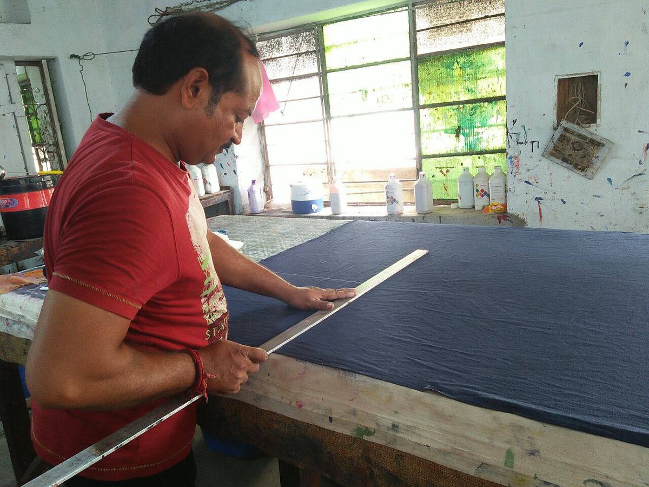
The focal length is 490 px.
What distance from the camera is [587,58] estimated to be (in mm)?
2861

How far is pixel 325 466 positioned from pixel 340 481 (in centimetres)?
4

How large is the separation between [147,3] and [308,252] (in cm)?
362

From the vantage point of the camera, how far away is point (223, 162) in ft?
14.9

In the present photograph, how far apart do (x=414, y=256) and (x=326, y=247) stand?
40 centimetres

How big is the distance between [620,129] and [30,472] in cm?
335

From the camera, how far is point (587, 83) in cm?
293

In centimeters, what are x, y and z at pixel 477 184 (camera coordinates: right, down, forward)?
(110, -42, 354)

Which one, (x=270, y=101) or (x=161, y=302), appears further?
(x=270, y=101)

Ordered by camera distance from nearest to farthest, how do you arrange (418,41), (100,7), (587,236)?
(587,236), (418,41), (100,7)

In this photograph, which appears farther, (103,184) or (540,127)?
(540,127)

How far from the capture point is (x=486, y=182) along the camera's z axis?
11.5 feet

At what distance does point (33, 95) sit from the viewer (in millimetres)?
4328

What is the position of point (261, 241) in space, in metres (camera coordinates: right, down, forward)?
(-0.27, -0.01, 2.15)

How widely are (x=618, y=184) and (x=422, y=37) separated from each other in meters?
1.69

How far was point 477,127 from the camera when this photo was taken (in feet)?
11.8

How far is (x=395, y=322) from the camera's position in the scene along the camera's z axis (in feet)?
3.88

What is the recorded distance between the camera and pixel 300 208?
416 cm

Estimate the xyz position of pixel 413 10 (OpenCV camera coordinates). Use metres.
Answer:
(0.64, -1.68, 3.57)

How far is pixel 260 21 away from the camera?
3908 millimetres

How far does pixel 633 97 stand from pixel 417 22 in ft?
5.06

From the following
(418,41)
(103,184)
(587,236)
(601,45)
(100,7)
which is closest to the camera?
(103,184)

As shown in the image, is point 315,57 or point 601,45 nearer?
point 601,45
